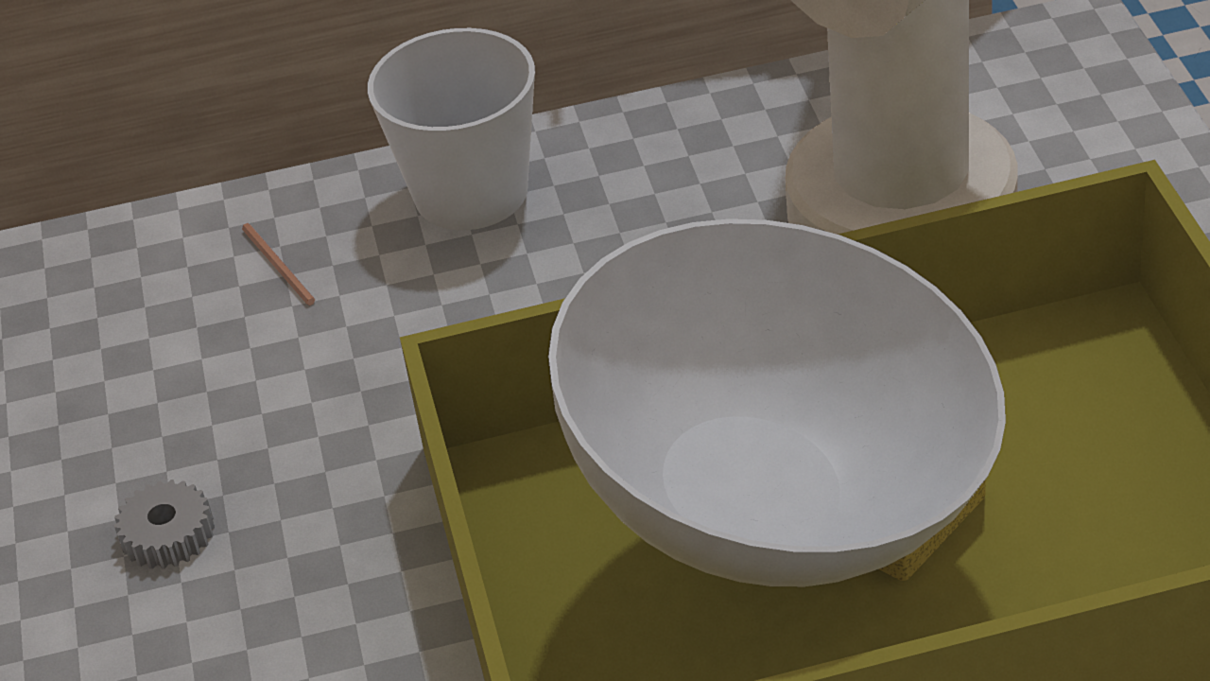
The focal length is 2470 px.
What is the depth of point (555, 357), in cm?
105.0
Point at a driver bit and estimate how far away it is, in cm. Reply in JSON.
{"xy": [278, 264], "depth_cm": 133.0}
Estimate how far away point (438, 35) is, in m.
1.343
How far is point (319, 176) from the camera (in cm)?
139.1
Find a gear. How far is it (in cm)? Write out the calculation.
Pixel: (164, 524)
Opposite edges: (119, 539), (210, 509)
Apparent size = sqrt((210 - 119)^2 + (539 - 509)^2) = 96 px
Actual size ≈ 4.5 cm
Depth = focal length * actual size / apparent size = 2470 * 4.5 / 96 = 115.8 cm
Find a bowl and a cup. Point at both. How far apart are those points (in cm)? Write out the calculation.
Bowl: at (773, 400), depth ≈ 114.2 cm
Cup: at (456, 93), depth ≈ 136.3 cm
Difference in the image plane ≈ 22.9 cm
Depth difference = 136.3 - 114.2 = 22.1 cm
Straight-line distance = sqrt(difference in the image plane^2 + depth difference^2) = sqrt(22.9^2 + 22.1^2) = 31.8 cm
